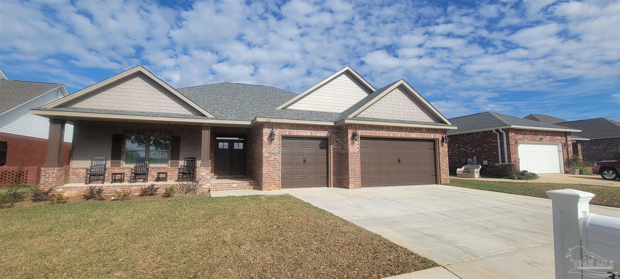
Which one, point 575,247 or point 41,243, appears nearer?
point 575,247

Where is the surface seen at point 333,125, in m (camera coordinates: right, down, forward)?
(1.04, -0.65, 11.79)

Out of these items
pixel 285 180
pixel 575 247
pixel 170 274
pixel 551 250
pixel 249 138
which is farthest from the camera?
pixel 249 138

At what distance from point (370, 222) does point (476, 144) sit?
53.7 ft

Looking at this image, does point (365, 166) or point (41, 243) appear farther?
point (365, 166)

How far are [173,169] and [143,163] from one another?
1.24m

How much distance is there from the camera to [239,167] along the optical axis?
13445 millimetres

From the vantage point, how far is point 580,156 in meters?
20.9

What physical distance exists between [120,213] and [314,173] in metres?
7.19

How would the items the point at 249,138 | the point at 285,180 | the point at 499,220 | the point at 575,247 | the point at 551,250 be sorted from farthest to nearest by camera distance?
the point at 249,138 > the point at 285,180 > the point at 499,220 > the point at 551,250 > the point at 575,247

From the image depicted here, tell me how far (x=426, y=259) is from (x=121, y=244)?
479cm

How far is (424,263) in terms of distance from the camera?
3.61m

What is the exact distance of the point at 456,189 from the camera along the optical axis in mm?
11172

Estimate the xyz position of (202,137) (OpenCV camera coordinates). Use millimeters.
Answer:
(-4543, -70, 11055)

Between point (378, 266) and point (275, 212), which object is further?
point (275, 212)

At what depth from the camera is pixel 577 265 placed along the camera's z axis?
2.04 m

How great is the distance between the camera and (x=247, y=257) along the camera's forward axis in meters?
3.77

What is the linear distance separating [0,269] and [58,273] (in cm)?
90

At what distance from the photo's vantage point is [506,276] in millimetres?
3271

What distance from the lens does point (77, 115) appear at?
368 inches

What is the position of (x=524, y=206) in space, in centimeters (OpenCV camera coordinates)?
(615, 192, 753)

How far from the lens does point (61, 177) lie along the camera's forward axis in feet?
31.7

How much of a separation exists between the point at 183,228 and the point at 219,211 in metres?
1.41
